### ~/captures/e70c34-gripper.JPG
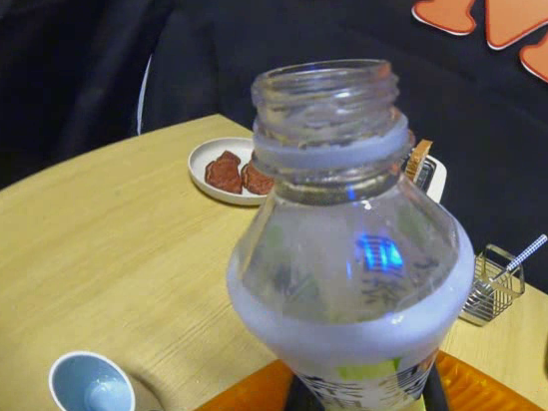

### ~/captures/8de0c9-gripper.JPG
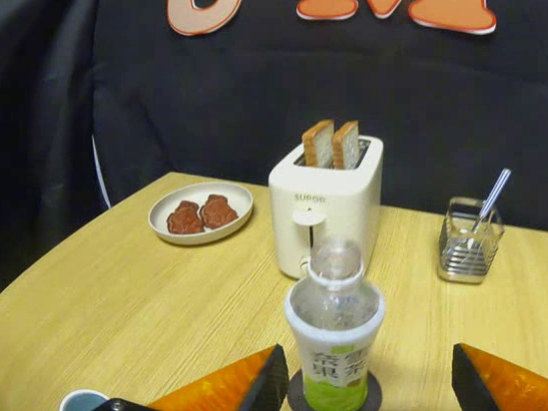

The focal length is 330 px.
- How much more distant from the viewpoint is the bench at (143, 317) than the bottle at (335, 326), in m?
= 0.246
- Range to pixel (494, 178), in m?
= 0.475
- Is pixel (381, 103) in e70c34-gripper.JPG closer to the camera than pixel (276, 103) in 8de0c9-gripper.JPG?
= yep
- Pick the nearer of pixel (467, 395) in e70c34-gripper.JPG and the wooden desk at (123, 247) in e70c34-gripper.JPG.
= pixel (467, 395) in e70c34-gripper.JPG
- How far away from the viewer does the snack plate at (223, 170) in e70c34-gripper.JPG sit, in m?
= 0.580
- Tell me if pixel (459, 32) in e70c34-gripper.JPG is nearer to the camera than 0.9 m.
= yep
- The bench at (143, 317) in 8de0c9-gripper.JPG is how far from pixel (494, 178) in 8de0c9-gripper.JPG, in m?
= 0.613
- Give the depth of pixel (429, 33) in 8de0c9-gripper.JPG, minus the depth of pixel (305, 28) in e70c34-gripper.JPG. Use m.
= -0.196
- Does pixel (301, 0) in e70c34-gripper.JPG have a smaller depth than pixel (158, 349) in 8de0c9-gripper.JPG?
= nope
